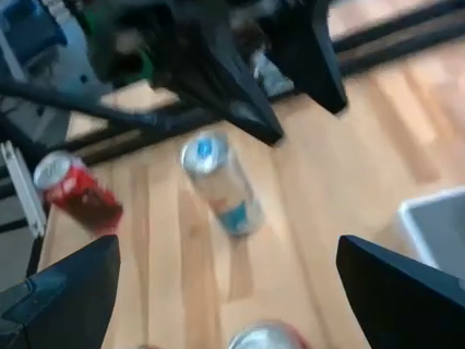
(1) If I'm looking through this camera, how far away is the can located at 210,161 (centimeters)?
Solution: around 33.3 cm
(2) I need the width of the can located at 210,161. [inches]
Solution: around 1.9 in
